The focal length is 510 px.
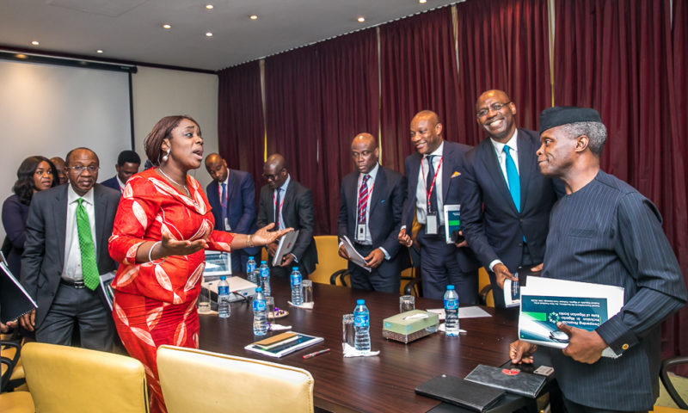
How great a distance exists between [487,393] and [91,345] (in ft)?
8.35

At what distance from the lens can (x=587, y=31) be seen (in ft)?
14.7

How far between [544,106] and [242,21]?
3.34 m

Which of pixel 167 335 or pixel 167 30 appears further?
pixel 167 30

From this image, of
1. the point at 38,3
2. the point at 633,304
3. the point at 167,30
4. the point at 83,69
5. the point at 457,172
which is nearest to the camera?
the point at 633,304

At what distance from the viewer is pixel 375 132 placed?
6.27 meters

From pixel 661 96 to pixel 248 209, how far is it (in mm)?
4175

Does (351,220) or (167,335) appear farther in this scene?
(351,220)

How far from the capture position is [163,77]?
773cm

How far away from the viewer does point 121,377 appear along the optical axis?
5.38 feet

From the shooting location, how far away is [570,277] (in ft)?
5.82

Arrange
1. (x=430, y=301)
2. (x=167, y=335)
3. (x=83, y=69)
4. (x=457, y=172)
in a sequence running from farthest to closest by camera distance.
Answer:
(x=83, y=69)
(x=457, y=172)
(x=430, y=301)
(x=167, y=335)

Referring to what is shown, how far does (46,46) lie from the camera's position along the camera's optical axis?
21.1 feet

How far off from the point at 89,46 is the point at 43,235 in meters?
4.23

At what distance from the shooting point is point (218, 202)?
19.5 ft

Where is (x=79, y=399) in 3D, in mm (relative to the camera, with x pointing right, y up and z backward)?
(-894, -653, -1726)

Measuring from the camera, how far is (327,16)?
222 inches

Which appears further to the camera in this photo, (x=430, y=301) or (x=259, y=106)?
(x=259, y=106)

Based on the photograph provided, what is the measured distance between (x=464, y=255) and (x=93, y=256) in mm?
2526

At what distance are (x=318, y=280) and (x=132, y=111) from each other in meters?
4.09

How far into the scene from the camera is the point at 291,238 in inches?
157

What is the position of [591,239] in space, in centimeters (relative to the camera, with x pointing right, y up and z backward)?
(84, -11, -173)

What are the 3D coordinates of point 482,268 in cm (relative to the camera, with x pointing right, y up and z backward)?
(111, -49, -407)
